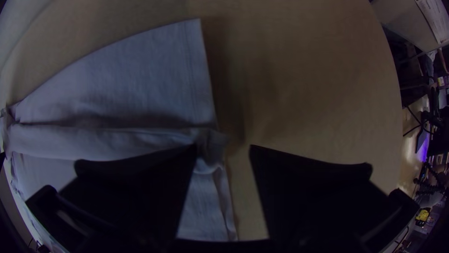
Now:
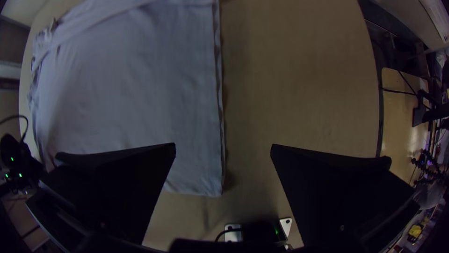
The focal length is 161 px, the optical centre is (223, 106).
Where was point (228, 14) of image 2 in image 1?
[244, 177]
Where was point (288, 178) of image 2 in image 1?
on the gripper
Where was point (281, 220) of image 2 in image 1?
out of view
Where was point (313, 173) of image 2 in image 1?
on the gripper
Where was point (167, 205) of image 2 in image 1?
out of view
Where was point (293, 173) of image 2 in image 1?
on the gripper
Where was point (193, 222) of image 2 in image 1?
out of view
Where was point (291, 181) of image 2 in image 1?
on the gripper
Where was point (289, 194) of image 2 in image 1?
on the gripper
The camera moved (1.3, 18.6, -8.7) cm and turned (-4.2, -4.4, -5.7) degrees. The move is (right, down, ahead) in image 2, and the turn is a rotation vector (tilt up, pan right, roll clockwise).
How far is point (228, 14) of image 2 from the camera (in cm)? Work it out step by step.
Match in image 1: (244, 177)
Lens distortion: too large to triangulate
Estimated depth: about 21.0 cm
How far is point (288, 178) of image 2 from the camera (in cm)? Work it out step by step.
Match in image 1: it moves with the camera, so can't triangulate
Estimated depth: about 8.3 cm
